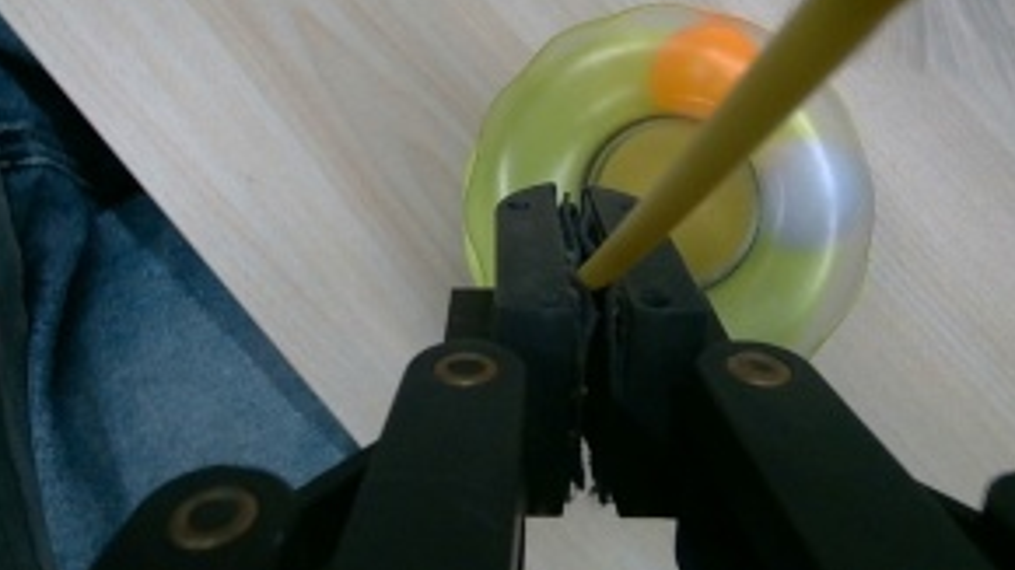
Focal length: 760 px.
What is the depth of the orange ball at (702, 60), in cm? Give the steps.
True size: about 2.4 cm
Opposite edges: (668, 109), (728, 23)
Size in pixels = sqrt((728 - 668)^2 + (109 - 23)^2) = 105 px
Distance = focal length * true size / size in pixels = 760 * 2.4 / 105 = 17.4 cm
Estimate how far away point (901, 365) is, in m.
0.21
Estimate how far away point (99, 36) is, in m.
0.22
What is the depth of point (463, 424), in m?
0.07
